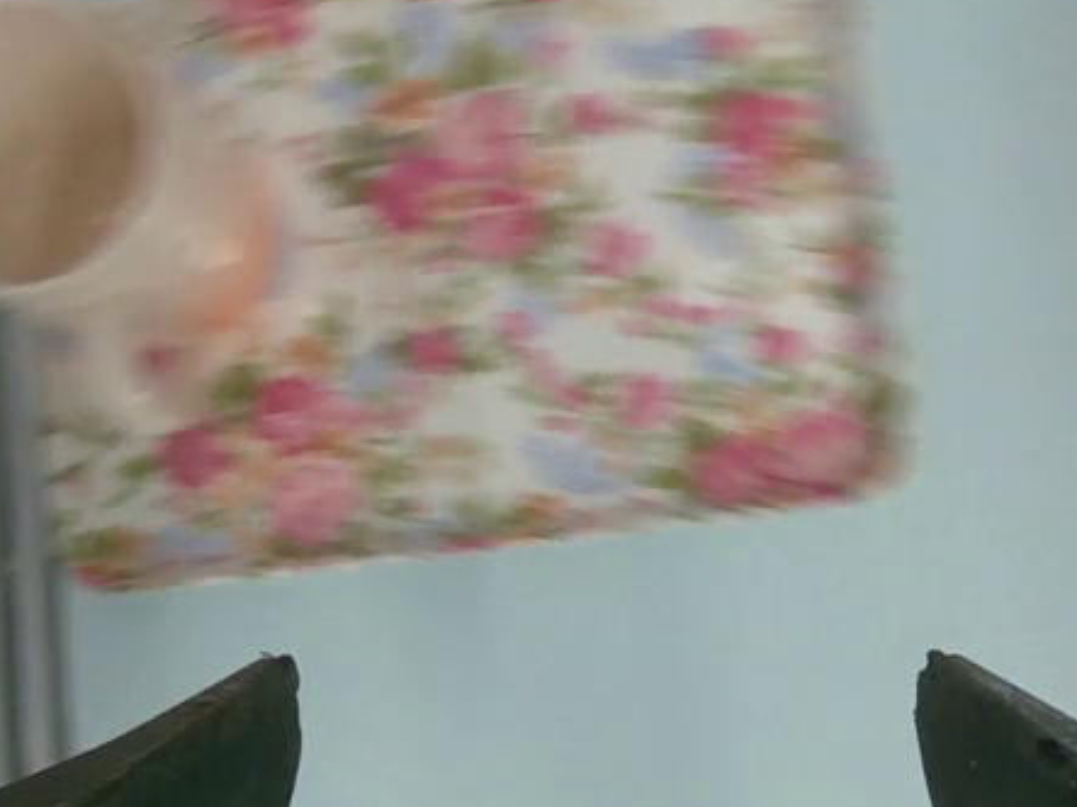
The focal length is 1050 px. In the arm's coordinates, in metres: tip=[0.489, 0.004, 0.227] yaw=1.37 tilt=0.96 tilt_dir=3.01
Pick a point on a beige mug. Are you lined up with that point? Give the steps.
Beige mug: at (64, 193)
Where the gripper would land if it went straight down: (676, 654)
Gap right in the image: about -0.175 m
Gap up in the image: about 0.136 m
Image right, in the arm's axes = (cos(yaw), sin(yaw)) = (cos(1.37), sin(1.37)) = (0.199, 0.980)
Image up, in the arm's axes = (-sin(yaw), cos(yaw)) = (-0.980, 0.199)
Move = gap right * image right + gap up * image up = -0.175 * (0.199, 0.980) + 0.136 * (-0.980, 0.199) = (-0.168, -0.144) m
Goal = tip + move = (0.489, 0.004) + (-0.168, -0.144) = (0.321, -0.140) m
Distance to move = sqrt((-0.168)^2 + (-0.144)^2) = 0.221 m
Lined up (within 0.02 m)? 0.221 >= 0.02, so no
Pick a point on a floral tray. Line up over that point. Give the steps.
Floral tray: at (565, 351)
Where the gripper would land if it went straight down: (676, 654)
Gap right in the image: about -0.038 m
Gap up in the image: about 0.105 m
Image right, in the arm's axes = (cos(yaw), sin(yaw)) = (cos(1.37), sin(1.37)) = (0.199, 0.980)
Image up, in the arm's axes = (-sin(yaw), cos(yaw)) = (-0.980, 0.199)
Move = gap right * image right + gap up * image up = -0.038 * (0.199, 0.980) + 0.105 * (-0.980, 0.199) = (-0.110, -0.016) m
Goal = tip + move = (0.489, 0.004) + (-0.110, -0.016) = (0.379, -0.012) m
Distance to move = sqrt((-0.110)^2 + (-0.016)^2) = 0.111 m
Lined up before the move (within 0.02 m)? 0.111 >= 0.02, so no
